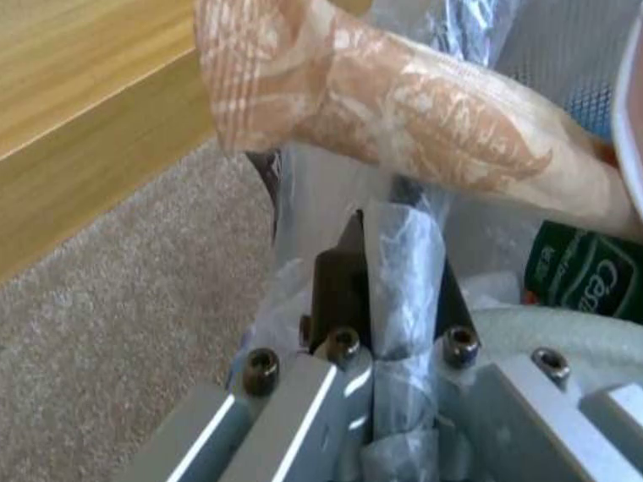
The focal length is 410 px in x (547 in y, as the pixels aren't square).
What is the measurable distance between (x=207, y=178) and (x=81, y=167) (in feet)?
0.336

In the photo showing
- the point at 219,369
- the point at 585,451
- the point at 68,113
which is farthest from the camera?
the point at 219,369

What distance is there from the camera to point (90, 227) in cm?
32.5

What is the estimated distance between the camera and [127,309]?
1.018 feet

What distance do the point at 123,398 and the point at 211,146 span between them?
0.173 meters

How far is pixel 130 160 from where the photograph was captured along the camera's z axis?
315 mm

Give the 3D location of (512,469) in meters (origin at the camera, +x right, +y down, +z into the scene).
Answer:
(0.038, 0.034, 0.081)

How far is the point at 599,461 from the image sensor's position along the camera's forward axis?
6.4cm

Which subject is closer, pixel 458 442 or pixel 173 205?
pixel 458 442

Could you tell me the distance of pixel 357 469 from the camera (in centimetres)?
9.4

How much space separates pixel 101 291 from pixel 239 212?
0.379 ft

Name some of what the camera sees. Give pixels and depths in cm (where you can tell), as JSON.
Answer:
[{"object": "white slipper", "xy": [601, 353]}, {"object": "stick", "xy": [405, 117]}, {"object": "green-label bottle", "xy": [601, 277]}, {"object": "liner", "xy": [408, 277], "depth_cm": 9.9}]

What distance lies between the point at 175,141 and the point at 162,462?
0.299 meters

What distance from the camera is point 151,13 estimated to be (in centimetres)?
29.5

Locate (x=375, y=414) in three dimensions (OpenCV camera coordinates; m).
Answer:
(0.013, 0.031, 0.096)

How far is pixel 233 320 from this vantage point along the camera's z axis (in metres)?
0.326

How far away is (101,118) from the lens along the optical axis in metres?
0.270

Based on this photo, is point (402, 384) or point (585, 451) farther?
point (402, 384)
